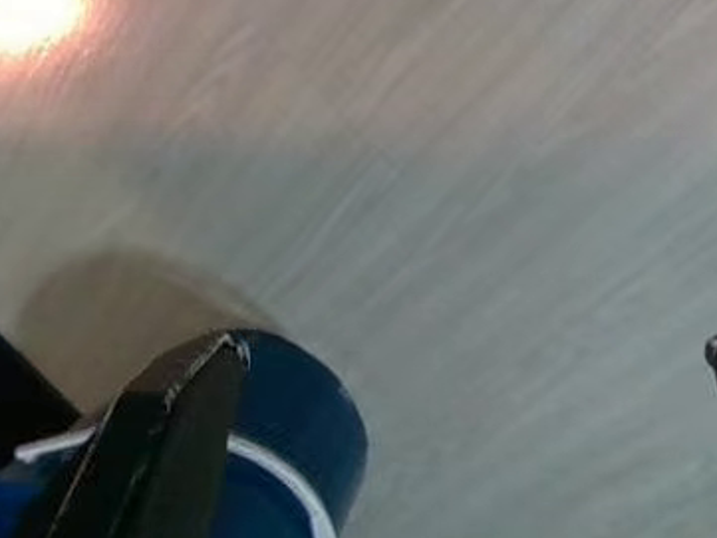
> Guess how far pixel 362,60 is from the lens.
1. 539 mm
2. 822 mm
1.
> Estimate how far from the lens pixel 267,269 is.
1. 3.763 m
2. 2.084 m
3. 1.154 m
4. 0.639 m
4.
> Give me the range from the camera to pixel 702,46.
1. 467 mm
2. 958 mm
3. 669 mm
1.
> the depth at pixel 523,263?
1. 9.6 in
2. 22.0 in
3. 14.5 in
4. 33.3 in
2.
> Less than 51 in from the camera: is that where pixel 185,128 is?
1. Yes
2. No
1.
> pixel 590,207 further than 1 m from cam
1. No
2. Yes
1.
